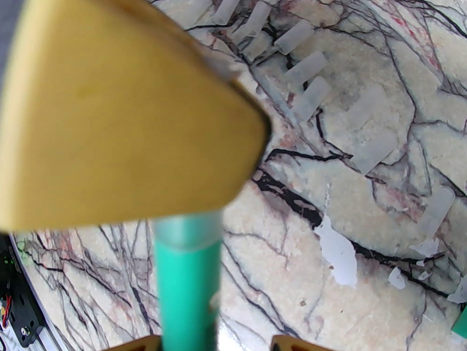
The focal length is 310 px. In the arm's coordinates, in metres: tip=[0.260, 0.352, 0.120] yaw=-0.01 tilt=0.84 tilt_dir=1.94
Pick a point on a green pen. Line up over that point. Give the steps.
Green pen: pixel (186, 274)
Where the gripper would land: (226, 325)
Gap right in the image ≈ 0.006 m (measured in the arm's xy plane; from this camera angle, the point appears left of the landing spot)
Gap up in the image ≈ 0.019 m
Image right, in the arm's axes = (cos(yaw), sin(yaw)) = (cos(-0.01), sin(-0.01)) = (1.000, -0.010)
Image up, in the arm's axes = (-sin(yaw), cos(yaw)) = (0.010, 1.000)
Move = gap right * image right + gap up * image up = 0.006 * (1.000, -0.010) + 0.019 * (0.010, 1.000) = (0.006, 0.019) m
Target = tip + move = (0.260, 0.352) + (0.006, 0.019) = (0.266, 0.371) m
Distance to move = sqrt(0.006^2 + 0.019^2) = 0.01992 m
Lined up before moving (within 0.02 m)? 0.01992 < 0.02, so yes
